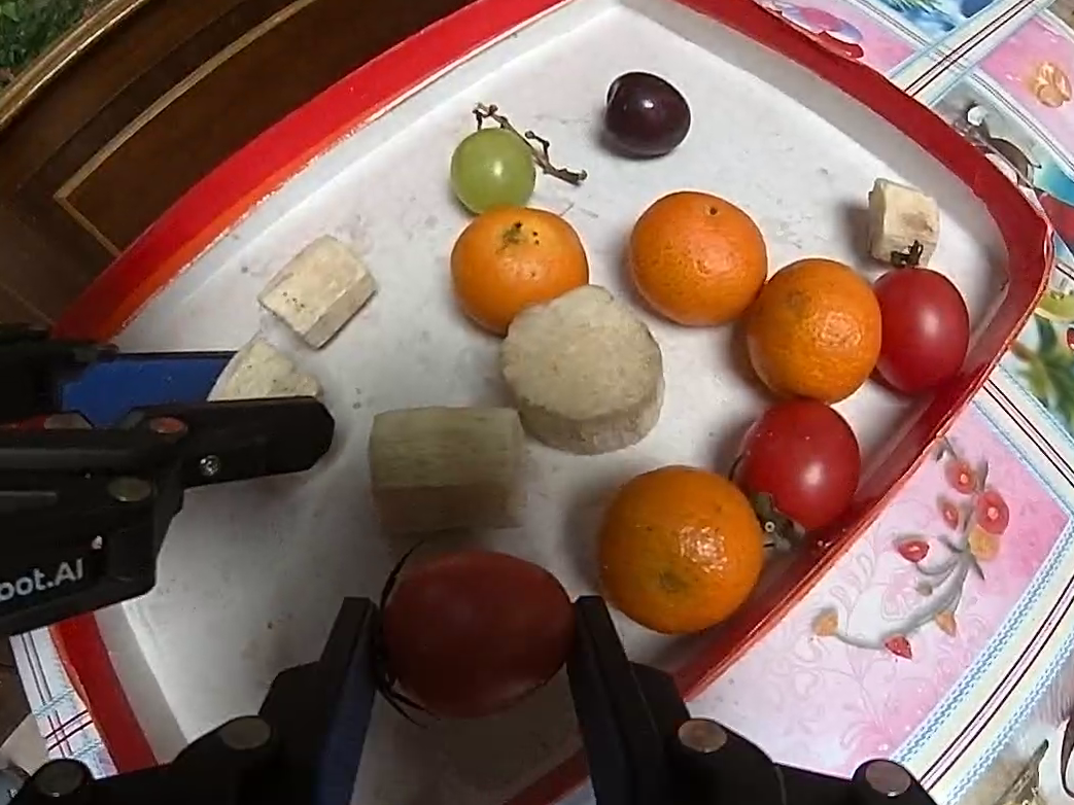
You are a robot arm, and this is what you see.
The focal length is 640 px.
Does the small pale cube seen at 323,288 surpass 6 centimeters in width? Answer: No
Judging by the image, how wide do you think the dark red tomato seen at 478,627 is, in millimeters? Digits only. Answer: 33
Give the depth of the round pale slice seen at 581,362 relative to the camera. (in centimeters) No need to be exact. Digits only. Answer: 13
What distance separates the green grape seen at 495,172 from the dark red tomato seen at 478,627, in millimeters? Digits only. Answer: 126
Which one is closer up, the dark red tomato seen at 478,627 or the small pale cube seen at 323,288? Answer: dark red tomato
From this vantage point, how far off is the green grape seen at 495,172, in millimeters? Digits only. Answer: 165
